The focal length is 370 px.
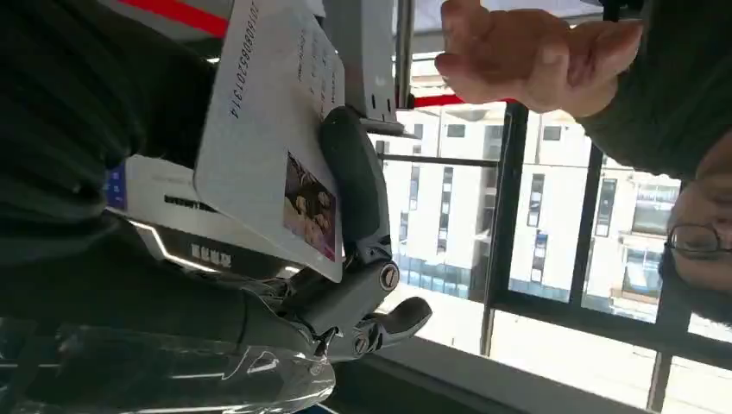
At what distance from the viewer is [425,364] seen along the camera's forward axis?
271.5cm

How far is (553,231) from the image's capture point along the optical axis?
9.874 feet

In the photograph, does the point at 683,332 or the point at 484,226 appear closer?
the point at 683,332

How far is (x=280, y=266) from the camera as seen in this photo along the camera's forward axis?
3187mm

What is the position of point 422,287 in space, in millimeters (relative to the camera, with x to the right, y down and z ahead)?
(555, 775, 3705)

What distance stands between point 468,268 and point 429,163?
3.415 feet

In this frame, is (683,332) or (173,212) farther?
(173,212)

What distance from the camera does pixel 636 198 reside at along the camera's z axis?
2687 mm

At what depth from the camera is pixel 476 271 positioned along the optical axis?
3412mm

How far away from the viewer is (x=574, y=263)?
290.9cm

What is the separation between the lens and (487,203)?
10.807 ft

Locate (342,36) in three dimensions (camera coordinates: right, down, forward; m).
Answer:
(-0.079, -0.565, 1.213)

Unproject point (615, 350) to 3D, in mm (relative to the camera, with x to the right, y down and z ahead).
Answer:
(1948, 1103, 2888)

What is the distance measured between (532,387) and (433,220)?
5.506ft

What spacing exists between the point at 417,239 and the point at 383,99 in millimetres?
2519

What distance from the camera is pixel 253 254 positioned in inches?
131.62

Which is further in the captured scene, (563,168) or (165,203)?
(165,203)

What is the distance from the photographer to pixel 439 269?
3.592m

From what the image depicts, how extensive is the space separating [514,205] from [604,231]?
669 mm

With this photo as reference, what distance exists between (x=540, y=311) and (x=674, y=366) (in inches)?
36.50

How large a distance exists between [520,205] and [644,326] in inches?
47.97
